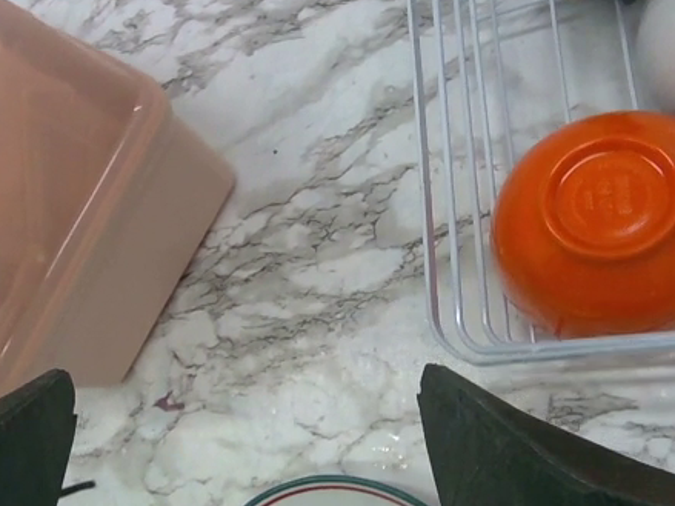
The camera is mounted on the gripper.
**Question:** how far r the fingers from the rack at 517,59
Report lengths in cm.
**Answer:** 30.5 cm.

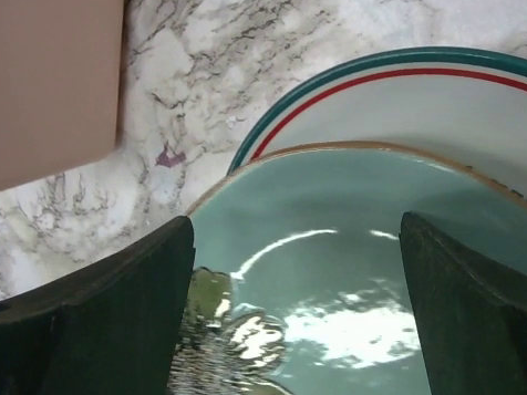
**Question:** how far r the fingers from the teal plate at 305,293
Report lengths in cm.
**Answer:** 4.2 cm.

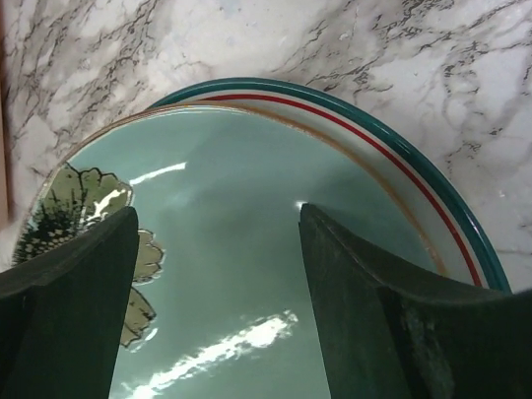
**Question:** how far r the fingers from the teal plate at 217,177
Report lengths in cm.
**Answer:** 2.0 cm.

